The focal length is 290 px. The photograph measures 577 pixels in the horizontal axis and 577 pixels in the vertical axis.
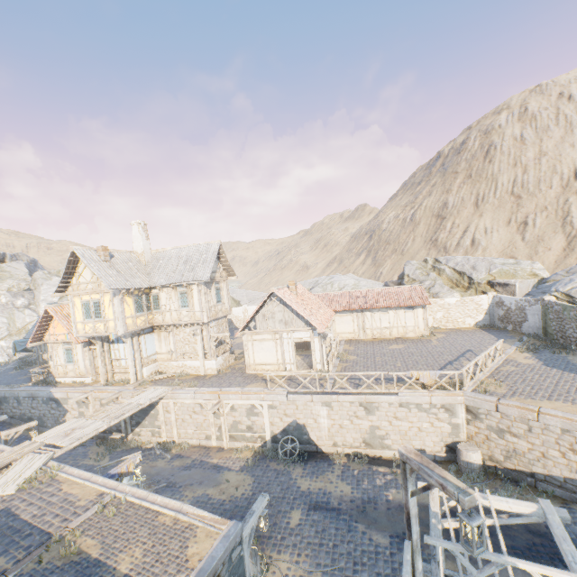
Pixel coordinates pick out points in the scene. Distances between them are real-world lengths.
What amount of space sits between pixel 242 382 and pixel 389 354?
11222 millimetres

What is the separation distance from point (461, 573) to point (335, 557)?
538 centimetres

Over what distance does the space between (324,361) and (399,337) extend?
35.9ft

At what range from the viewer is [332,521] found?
1162 cm

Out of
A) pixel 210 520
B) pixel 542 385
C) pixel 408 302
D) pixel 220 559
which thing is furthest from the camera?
pixel 408 302

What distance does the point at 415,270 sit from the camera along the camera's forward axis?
121ft

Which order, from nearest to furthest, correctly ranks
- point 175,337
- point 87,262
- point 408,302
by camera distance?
point 87,262 → point 175,337 → point 408,302

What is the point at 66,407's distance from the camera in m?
21.0

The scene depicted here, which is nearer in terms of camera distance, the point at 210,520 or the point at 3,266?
the point at 210,520

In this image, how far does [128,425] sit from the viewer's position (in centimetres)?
1948

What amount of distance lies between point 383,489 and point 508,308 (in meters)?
21.0

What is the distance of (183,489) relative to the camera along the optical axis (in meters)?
14.3

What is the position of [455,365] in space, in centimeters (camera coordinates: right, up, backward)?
(1062, -490, -1833)

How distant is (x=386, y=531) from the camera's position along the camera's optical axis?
1095 cm

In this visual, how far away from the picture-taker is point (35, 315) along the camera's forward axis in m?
44.3

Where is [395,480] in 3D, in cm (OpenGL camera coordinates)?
(499, -899, -1347)

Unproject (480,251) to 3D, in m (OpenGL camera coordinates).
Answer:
(32.17, 6.10, -48.22)

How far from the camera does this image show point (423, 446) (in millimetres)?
14820

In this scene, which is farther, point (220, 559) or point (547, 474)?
point (547, 474)

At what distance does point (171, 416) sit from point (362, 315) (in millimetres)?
18097

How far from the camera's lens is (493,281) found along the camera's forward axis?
1121 inches

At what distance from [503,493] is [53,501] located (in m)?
17.0

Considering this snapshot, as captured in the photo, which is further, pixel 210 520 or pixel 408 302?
pixel 408 302
